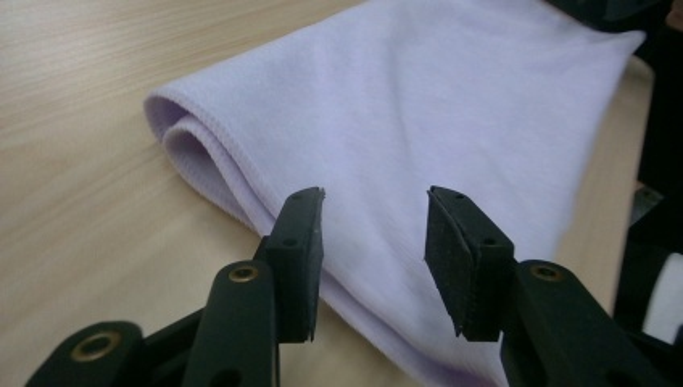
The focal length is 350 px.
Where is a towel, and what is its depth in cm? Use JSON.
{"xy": [418, 94], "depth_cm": 23.4}
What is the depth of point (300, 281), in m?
0.07
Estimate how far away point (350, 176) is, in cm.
17.0
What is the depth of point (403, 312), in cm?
11.9
